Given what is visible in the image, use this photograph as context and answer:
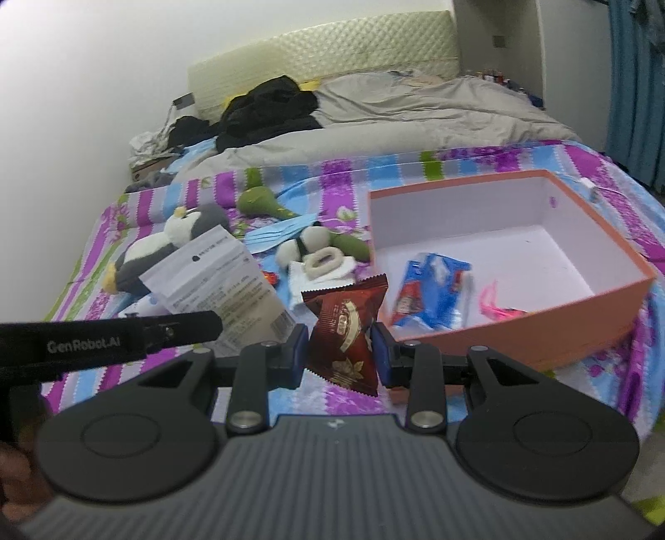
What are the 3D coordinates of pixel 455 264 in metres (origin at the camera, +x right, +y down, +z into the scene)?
(0.166, 0.008, 0.415)

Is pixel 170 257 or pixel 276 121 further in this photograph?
pixel 276 121

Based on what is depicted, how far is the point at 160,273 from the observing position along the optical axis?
0.178 m

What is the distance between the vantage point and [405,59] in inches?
66.50

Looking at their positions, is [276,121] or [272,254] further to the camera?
[276,121]

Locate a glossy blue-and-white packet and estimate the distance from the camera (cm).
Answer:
[432, 291], 39.5 cm

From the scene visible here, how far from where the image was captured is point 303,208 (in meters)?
0.739

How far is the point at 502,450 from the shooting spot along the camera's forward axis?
0.153ft

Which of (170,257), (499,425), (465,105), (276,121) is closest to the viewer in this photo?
(499,425)

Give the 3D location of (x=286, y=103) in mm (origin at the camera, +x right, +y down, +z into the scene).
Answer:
(-206, -625, 1122)

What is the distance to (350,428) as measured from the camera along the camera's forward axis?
60 millimetres

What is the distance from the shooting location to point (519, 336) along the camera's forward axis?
254mm

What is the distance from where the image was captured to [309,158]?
0.821 m

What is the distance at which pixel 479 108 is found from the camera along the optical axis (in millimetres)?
903

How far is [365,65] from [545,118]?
1293mm

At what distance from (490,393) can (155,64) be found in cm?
258.8

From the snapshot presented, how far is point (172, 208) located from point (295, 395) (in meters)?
0.758

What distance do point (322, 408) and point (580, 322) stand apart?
31.2cm
